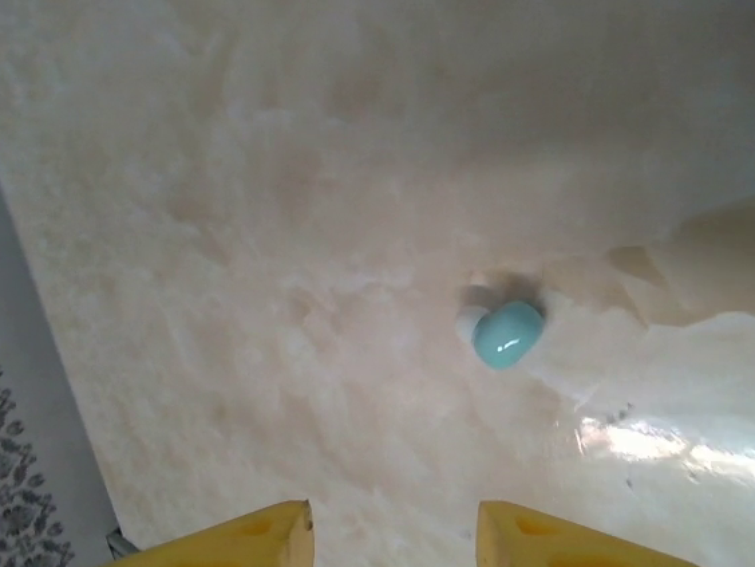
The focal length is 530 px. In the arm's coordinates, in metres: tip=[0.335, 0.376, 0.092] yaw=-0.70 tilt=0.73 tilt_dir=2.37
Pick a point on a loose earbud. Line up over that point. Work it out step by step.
Loose earbud: pixel (506, 335)
Where the gripper would land: (578, 373)
Error right in the picture ~ -0.018 m
Error up in the picture ~ 0.010 m
Picture right, in the arm's axes = (cos(yaw), sin(yaw)) = (cos(-0.70), sin(-0.70)) = (0.765, -0.644)
Picture up, in the arm's axes = (-sin(yaw), cos(yaw)) = (0.644, 0.765)
Move = error right * picture right + error up * picture up = -0.018 * (0.765, -0.644) + 0.010 * (0.644, 0.765) = (-0.007, 0.019) m
New position = tip + move = (0.335, 0.376) + (-0.007, 0.019) = (0.328, 0.395) m
Length of the move = sqrt((-0.007)**2 + 0.019**2) = 0.02025 m
Lined up to begin with (within 0.02 m)? 0.02025 >= 0.02, so no
